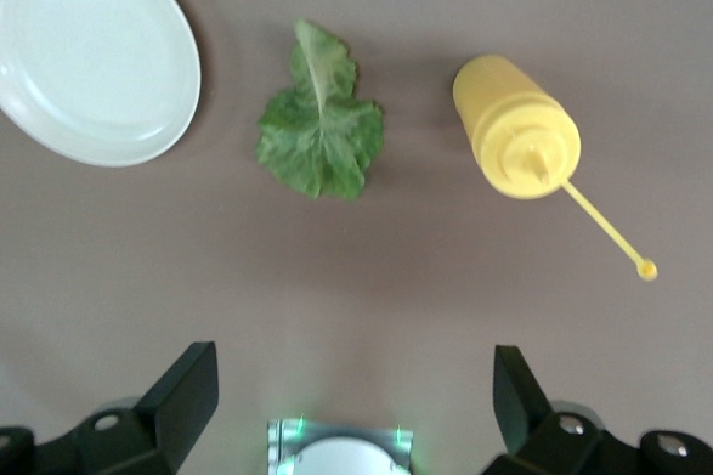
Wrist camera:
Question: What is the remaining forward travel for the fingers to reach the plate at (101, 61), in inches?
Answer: 11.1 in

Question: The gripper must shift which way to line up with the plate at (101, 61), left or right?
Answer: left

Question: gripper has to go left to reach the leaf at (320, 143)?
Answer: yes

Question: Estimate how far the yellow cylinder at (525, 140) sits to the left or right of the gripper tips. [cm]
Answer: right 9.1 cm

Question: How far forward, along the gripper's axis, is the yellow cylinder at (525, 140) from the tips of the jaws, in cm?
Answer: 12.1 cm

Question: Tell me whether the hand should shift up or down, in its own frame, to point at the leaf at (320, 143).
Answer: up

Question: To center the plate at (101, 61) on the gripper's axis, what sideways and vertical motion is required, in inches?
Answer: left 9.9 in and up 5.6 in

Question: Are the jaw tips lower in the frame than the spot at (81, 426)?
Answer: no

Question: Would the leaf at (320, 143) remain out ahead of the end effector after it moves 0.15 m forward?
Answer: yes

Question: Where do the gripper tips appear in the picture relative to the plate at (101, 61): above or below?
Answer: below

